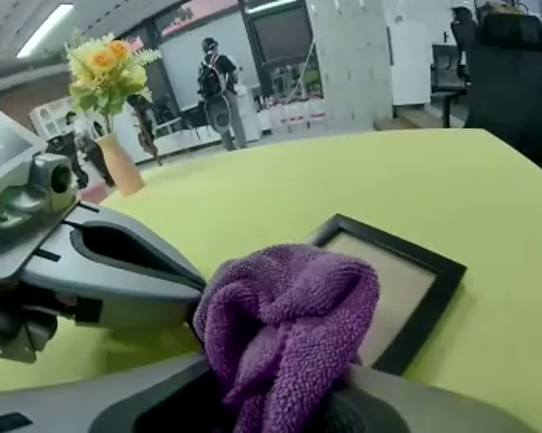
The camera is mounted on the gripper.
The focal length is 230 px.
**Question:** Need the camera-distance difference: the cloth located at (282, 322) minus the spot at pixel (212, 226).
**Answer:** That's about -0.193 m.

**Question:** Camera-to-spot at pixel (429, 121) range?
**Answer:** Close to 2.312 m.

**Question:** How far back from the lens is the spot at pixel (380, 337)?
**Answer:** I'd estimate 0.116 m.

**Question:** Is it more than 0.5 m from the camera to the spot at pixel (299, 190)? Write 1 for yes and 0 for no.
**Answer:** 0

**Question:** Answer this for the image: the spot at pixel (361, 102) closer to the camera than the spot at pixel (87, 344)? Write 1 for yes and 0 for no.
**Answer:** 0

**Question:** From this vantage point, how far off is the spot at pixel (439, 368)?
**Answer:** 0.098 m or so.

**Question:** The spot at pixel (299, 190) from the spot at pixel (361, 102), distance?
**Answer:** Best guess: 3.214 m.

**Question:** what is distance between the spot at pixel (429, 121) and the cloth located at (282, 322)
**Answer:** 3.060 m

